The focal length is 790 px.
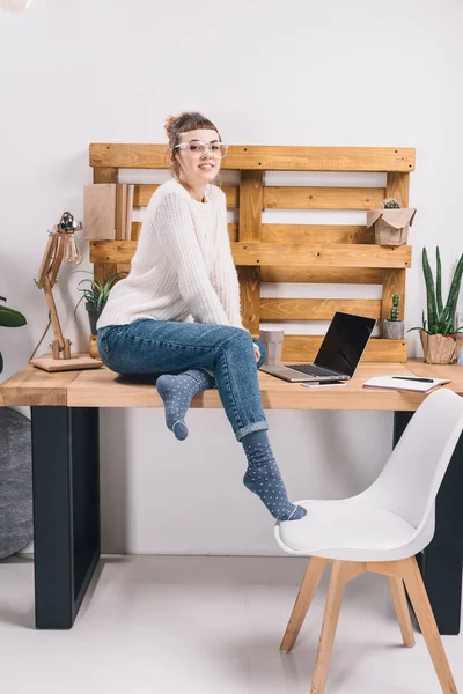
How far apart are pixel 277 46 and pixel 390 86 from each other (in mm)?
478

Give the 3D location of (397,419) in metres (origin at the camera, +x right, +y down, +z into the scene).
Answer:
(0.67, 0.29, 3.16)

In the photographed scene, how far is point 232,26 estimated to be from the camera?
3111 mm

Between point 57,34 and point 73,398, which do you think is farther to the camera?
point 57,34

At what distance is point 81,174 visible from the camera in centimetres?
316

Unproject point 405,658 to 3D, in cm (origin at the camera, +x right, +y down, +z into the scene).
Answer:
(55, 99, 249)

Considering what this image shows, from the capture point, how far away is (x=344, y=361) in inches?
111

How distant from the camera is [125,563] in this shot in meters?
3.25

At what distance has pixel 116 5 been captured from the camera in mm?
3102

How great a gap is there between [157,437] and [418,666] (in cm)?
139

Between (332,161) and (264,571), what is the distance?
1.67 meters

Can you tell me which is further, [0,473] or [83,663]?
[0,473]

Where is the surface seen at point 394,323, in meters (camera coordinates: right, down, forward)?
(0.65, -0.10, 3.15)

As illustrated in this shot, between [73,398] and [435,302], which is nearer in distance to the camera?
[73,398]

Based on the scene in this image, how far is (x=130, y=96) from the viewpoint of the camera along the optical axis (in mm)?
3133

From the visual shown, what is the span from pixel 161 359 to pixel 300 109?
1246 mm

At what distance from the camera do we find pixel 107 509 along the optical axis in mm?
3359

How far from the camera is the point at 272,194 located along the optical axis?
3186mm

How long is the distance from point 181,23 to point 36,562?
2.11m

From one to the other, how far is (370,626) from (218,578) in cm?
66

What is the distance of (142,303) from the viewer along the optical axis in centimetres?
273
